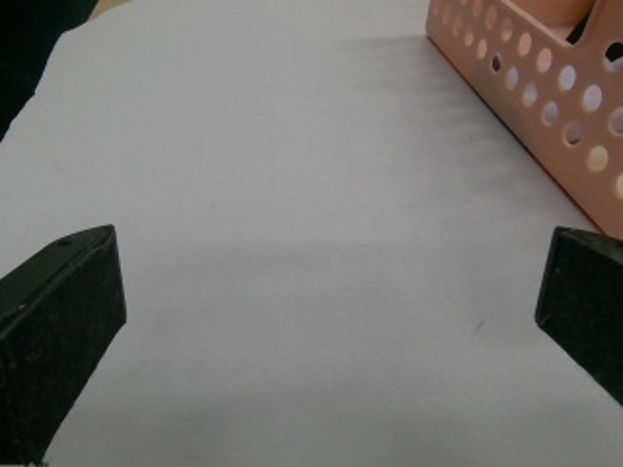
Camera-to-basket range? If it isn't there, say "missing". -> 17.4 centimetres
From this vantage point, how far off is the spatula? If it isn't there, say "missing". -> missing
